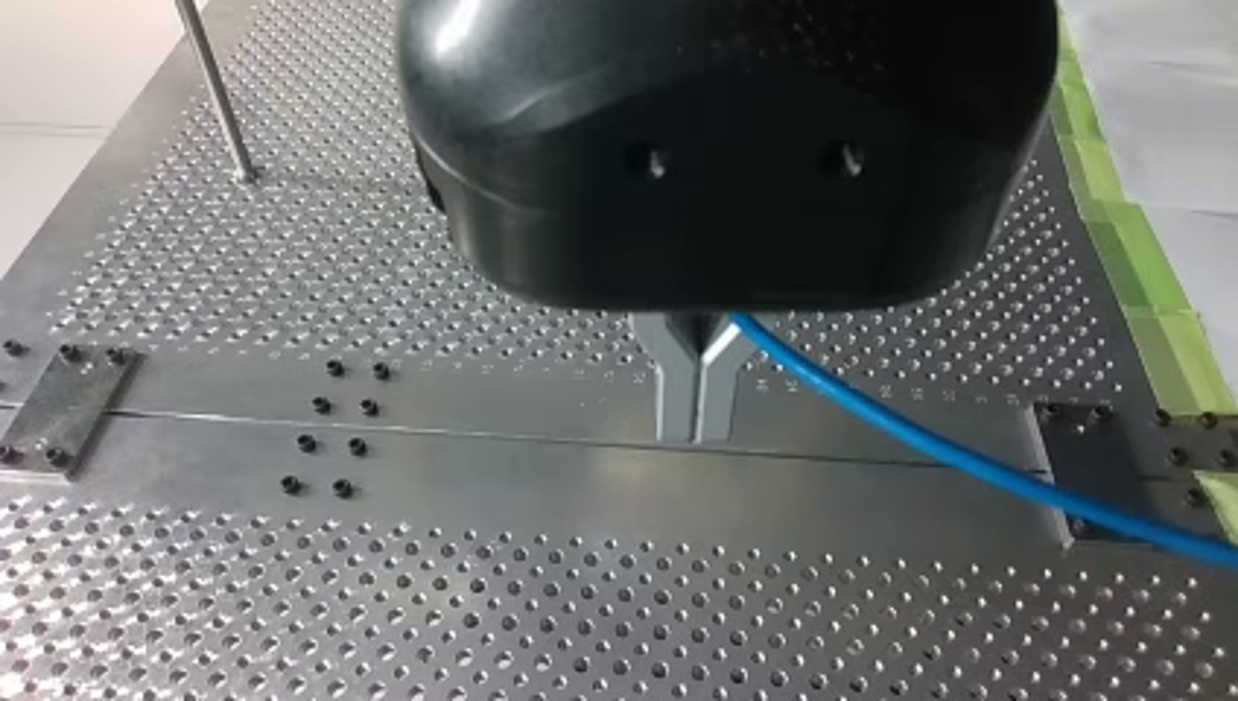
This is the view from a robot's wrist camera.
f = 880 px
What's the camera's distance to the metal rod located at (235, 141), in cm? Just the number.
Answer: 67.6
